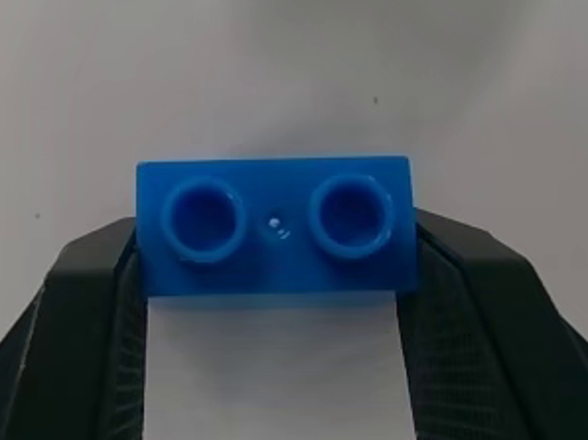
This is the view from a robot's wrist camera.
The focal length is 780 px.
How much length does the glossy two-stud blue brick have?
1.3 in.
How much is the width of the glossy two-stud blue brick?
0.6 in.
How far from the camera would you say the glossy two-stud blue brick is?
3.6 in.
